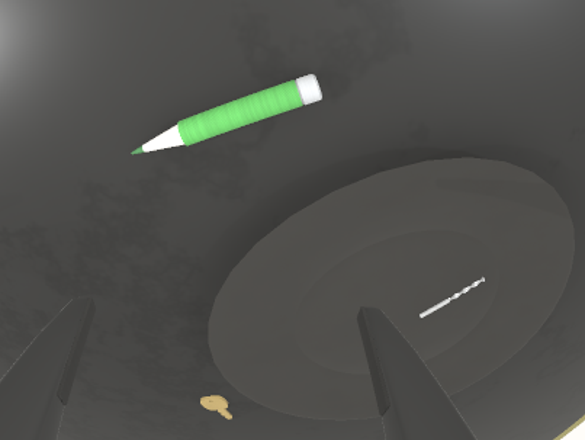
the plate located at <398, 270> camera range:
0.243 m.
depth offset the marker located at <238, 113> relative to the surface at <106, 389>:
-0.158 m.
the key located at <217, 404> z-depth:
0.335 m.
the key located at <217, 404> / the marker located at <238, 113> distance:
0.281 m.
